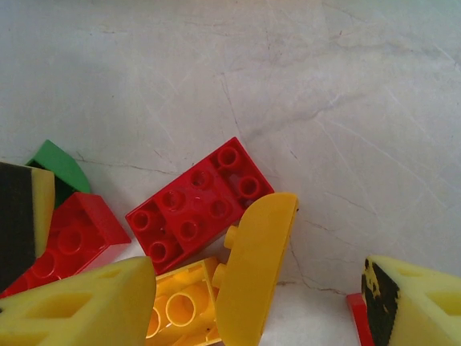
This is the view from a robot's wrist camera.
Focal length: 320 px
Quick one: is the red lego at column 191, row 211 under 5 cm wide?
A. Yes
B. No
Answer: A
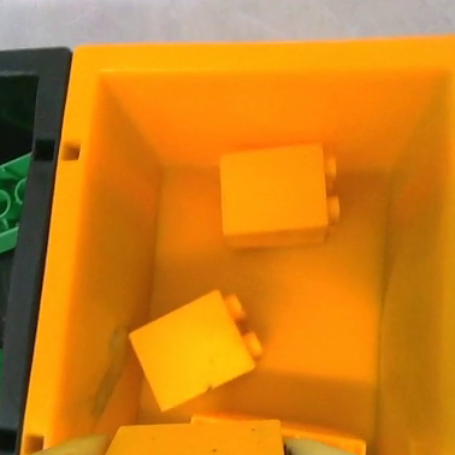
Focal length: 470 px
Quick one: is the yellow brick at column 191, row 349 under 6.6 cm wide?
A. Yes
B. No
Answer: A
